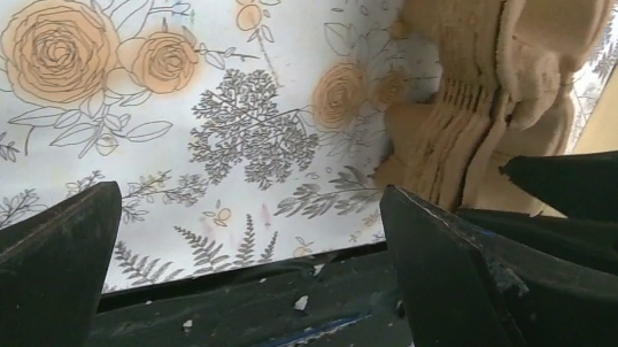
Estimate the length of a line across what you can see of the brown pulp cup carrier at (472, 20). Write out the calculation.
Real size: about 9.6 cm
Edge pixels: (404, 5), (592, 48)
Apparent size = sqrt((592 - 404)^2 + (48 - 5)^2) = 193 px
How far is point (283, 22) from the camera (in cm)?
21.1
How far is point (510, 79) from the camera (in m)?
0.20
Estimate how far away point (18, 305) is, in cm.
8.8
